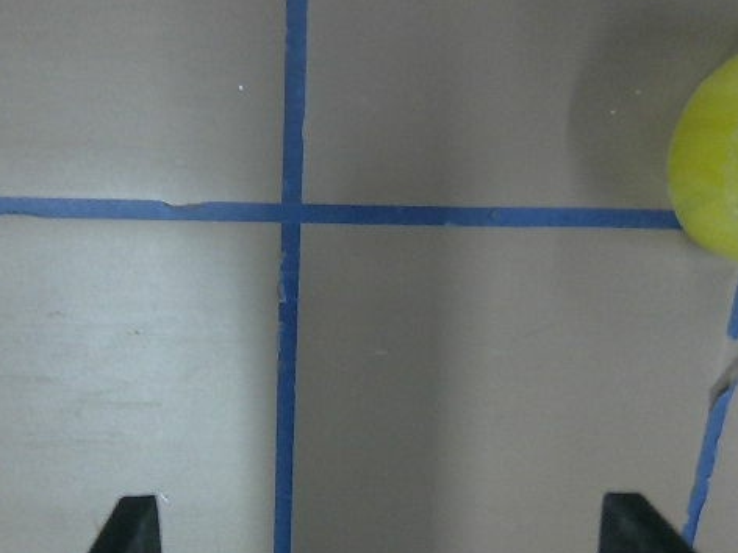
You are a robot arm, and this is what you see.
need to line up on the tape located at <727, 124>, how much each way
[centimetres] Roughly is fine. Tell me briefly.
Just 16 centimeters right and 9 centimeters up.
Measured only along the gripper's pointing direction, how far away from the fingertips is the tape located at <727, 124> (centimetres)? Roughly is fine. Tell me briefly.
About 18 centimeters.
